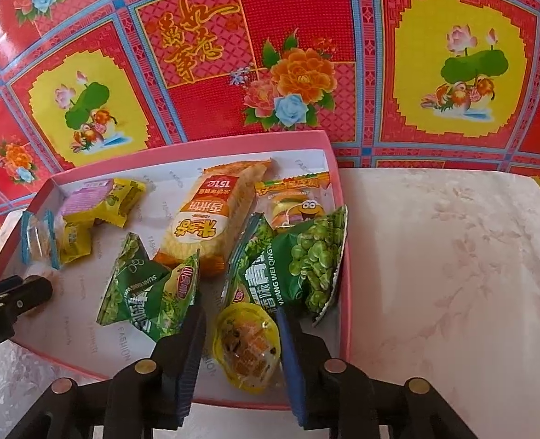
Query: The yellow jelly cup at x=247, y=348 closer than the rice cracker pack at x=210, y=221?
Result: Yes.
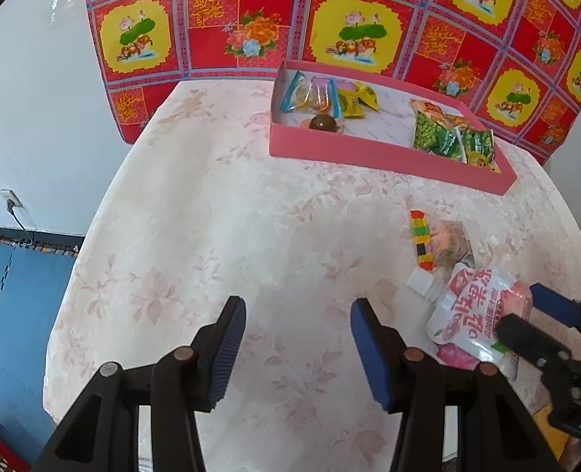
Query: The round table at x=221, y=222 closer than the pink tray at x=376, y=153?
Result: Yes.
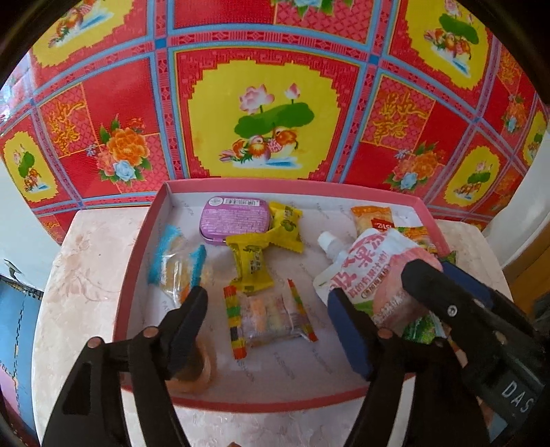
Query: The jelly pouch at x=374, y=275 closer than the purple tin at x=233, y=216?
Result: Yes.
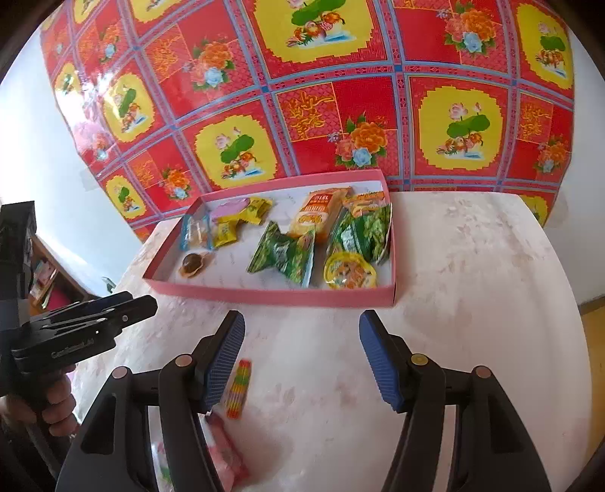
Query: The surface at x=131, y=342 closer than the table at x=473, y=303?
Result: No.
